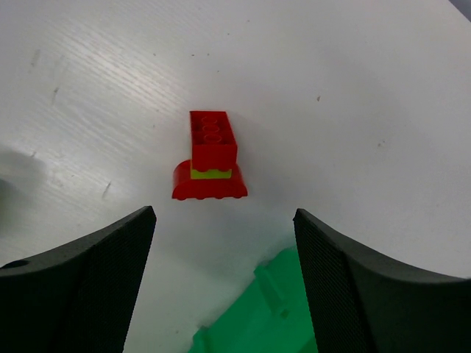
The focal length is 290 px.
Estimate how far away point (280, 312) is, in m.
0.213
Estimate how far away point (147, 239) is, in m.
0.143
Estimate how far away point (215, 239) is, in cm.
27.7
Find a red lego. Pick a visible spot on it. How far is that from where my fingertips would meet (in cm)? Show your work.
Where the fingertips would meet: at (222, 212), depth ≈ 14.9 cm
Red lego: at (213, 141), depth ≈ 20.6 cm
Ahead = object depth - fingertip depth = 20.6 - 14.9 = 5.7 cm
Right of the fingertips ≈ -0.9 cm
Down from the fingertips ≈ -4.4 cm
Straight-line distance = sqrt(ahead^2 + right^2 + down^2) = sqrt(5.7^2 + (-0.9)^2 + (-4.4)^2) = 7.3 cm
